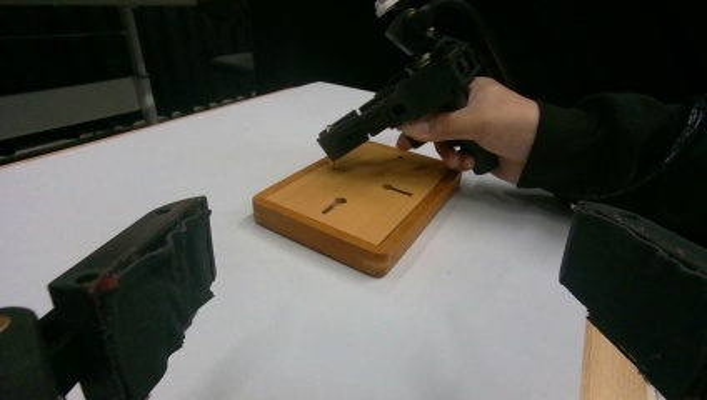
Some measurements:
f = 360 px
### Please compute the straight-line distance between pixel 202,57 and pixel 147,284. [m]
Best guess: 2.63 meters.

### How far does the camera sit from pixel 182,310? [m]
0.08 meters, roughly.

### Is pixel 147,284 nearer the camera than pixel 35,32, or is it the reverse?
Should be pixel 147,284.

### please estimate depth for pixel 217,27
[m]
2.33 meters or so.

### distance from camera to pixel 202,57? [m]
That's 2.34 meters.

